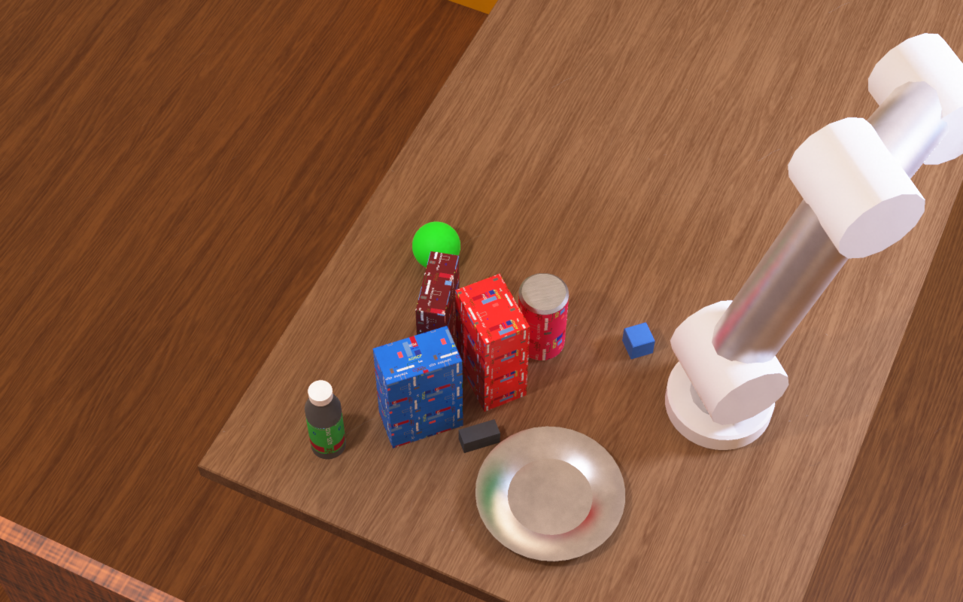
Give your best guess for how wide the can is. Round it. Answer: ~6 cm
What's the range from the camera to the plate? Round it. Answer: ~203 cm
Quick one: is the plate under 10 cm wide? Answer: no
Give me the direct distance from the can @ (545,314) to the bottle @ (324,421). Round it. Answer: ~32 cm
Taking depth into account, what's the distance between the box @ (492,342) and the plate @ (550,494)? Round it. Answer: ~22 cm
